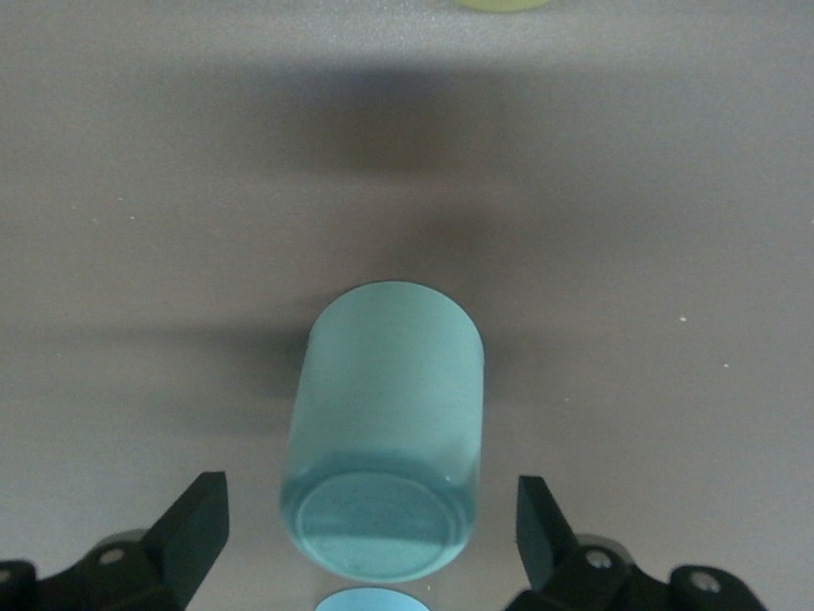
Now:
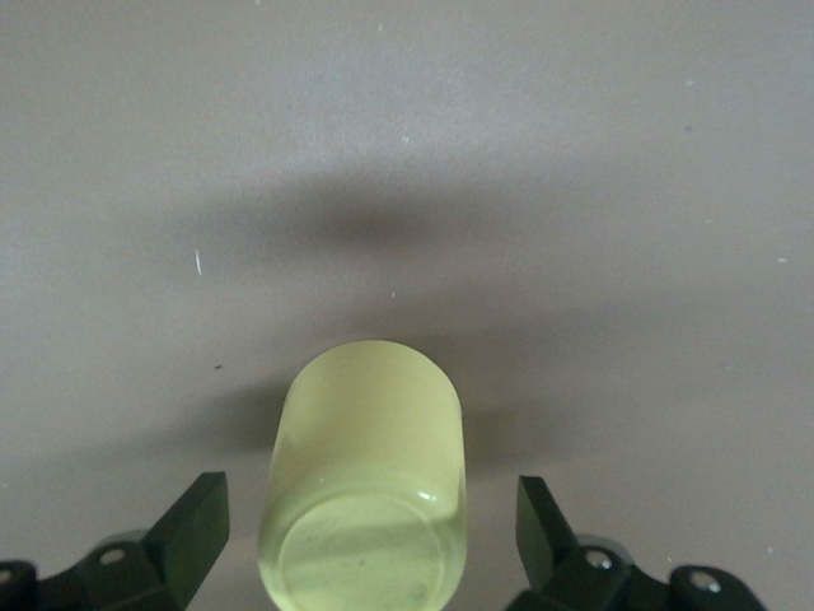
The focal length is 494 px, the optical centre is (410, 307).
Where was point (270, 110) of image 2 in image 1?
out of view
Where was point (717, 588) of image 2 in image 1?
on the gripper
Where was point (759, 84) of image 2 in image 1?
out of view
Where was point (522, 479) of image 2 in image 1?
on the gripper
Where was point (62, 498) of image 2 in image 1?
out of view
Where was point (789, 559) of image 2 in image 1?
out of view
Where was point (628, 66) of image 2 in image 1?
out of view
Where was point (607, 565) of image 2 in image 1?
on the gripper
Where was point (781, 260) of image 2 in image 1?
out of view
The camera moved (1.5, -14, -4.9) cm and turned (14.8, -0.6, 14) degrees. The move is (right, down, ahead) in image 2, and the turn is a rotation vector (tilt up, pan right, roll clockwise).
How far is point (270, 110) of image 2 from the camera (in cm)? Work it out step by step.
In image 1: out of view, so can't triangulate
Depth: about 17.8 cm
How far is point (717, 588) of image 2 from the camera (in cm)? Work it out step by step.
In image 1: it moves with the camera, so can't triangulate
Depth: about 9.3 cm
